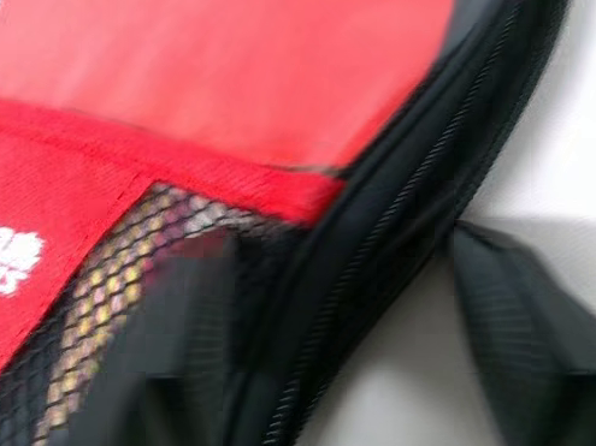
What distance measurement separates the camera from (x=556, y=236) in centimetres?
9.6

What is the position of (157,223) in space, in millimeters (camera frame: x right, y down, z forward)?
(-32, 0, 109)

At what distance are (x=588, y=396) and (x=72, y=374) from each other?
0.09m

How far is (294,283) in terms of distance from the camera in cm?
8.4

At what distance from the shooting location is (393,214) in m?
0.09

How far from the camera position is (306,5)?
0.11 meters

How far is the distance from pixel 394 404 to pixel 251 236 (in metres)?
0.04

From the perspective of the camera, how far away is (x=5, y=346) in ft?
0.39

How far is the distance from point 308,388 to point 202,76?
7.0cm

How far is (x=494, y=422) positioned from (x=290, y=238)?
0.154 feet

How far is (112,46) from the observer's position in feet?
0.40

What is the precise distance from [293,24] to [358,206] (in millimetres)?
52

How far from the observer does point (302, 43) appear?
10.9cm

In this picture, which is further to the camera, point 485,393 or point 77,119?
point 77,119

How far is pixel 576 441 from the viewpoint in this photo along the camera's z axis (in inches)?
2.64

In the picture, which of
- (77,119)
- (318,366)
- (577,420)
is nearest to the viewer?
(577,420)

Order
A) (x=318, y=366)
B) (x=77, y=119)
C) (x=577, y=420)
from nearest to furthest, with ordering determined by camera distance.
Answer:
1. (x=577, y=420)
2. (x=318, y=366)
3. (x=77, y=119)

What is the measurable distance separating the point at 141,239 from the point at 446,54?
3.06 inches

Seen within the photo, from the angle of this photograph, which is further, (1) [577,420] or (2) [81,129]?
(2) [81,129]

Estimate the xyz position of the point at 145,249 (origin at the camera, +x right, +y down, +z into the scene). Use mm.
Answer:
(-35, 6, 109)

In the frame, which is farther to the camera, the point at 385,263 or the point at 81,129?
the point at 81,129

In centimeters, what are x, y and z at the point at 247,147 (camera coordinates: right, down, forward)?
(-1.0, -1.6, 9.7)

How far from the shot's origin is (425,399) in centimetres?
9.7
